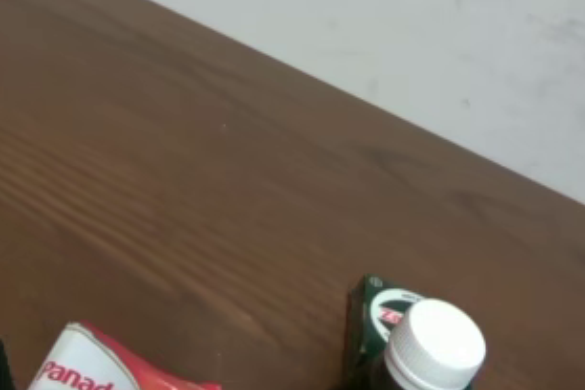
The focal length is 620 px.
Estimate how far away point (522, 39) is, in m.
0.557
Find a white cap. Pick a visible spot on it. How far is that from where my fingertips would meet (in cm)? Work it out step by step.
Where the fingertips would meet: pixel (285, 365), depth ≈ 9.5 cm
White cap: pixel (436, 345), depth ≈ 20.4 cm
Ahead = object depth - fingertip depth = 20.4 - 9.5 = 10.9 cm
Right of the fingertips ≈ 4.9 cm
Down from the fingertips ≈ 3.2 cm
Straight-line distance = sqrt(ahead^2 + right^2 + down^2) = sqrt(10.9^2 + 4.9^2 + 3.2^2) = 12.4 cm
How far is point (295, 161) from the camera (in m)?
0.485
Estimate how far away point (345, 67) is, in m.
0.618
